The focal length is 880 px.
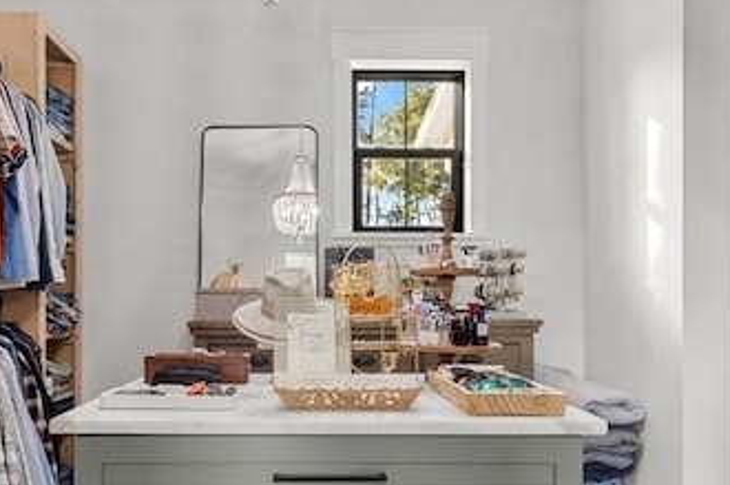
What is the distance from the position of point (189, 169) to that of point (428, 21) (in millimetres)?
1399

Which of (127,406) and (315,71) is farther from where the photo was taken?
(315,71)

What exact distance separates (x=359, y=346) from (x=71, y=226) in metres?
2.33

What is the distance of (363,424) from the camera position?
5.33 feet

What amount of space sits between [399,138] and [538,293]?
1.05 m

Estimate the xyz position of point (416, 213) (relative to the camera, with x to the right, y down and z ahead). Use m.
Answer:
(0.26, -0.14, 4.55)

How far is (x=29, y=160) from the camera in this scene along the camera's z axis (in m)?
3.15

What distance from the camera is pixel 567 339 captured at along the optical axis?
4465 millimetres

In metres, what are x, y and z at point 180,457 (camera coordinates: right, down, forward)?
(-0.34, 0.40, 1.60)

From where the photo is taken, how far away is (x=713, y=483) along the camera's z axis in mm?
3130

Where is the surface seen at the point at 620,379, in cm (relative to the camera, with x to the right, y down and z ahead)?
(109, 59, 384)

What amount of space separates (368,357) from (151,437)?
84.7 inches

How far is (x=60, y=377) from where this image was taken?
3.89m

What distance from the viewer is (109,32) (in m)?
4.41

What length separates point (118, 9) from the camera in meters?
4.41

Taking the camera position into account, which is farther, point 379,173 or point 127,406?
point 379,173

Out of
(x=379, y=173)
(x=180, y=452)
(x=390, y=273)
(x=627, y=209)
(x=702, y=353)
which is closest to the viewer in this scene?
(x=180, y=452)

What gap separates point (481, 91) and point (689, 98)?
143 cm

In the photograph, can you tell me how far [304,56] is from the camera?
175 inches

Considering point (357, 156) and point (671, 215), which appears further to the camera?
point (357, 156)

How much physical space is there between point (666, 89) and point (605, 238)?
37.3 inches

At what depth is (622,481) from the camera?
3.62 metres

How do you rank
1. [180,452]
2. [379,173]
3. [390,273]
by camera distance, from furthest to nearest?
1. [379,173]
2. [390,273]
3. [180,452]
